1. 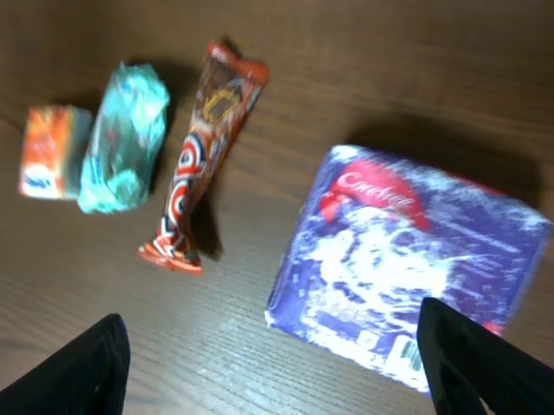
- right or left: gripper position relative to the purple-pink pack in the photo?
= left
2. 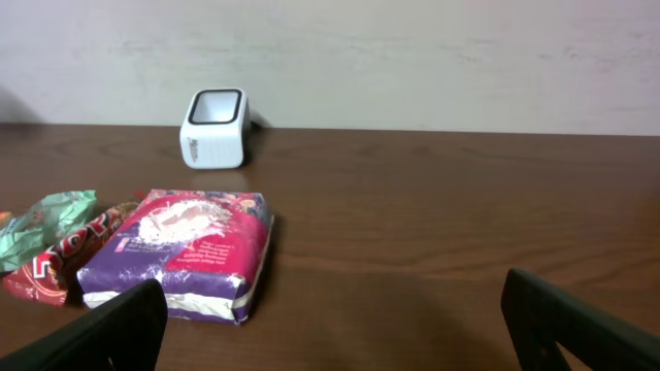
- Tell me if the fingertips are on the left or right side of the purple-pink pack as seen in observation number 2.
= right
